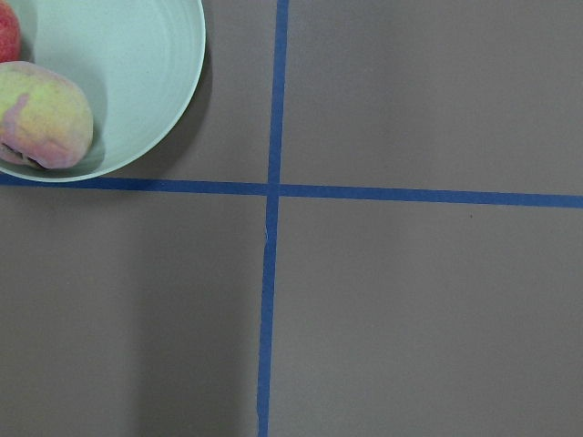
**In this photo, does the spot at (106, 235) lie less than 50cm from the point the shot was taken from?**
yep

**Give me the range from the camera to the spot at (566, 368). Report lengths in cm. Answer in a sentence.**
It's about 35.9cm away.

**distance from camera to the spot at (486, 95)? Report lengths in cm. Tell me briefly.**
Somewhere near 36.7cm.

